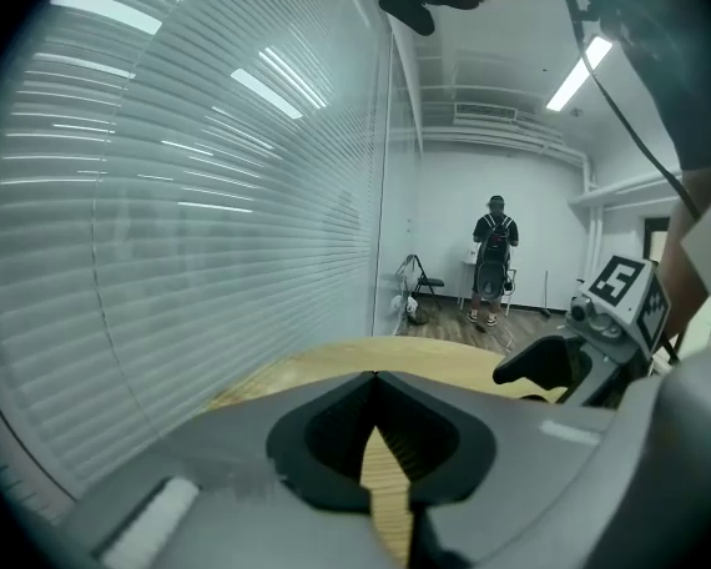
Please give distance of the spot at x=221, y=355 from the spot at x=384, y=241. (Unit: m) 0.946 m
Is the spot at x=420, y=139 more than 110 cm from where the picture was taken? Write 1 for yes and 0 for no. 1
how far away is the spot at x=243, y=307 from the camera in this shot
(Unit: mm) 304 mm
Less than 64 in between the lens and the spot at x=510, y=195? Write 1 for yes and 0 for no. 0
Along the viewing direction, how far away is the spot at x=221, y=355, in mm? 268 mm
